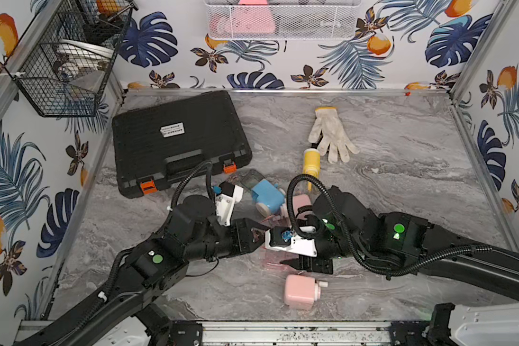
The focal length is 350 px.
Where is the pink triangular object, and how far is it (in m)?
(252, 14), 0.923 m
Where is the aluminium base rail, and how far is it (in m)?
(345, 345), 0.773 m
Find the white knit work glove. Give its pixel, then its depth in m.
(334, 139), 1.082 m
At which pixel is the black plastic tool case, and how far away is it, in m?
(158, 144), 1.015 m
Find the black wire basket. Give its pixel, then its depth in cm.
(66, 67), 84.5 cm
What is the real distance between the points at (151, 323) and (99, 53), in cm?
59.1
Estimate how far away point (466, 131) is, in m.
1.194
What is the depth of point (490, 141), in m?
1.087
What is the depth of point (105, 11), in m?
0.983
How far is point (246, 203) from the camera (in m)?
0.971
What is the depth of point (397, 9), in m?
1.024
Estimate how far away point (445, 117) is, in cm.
117.9
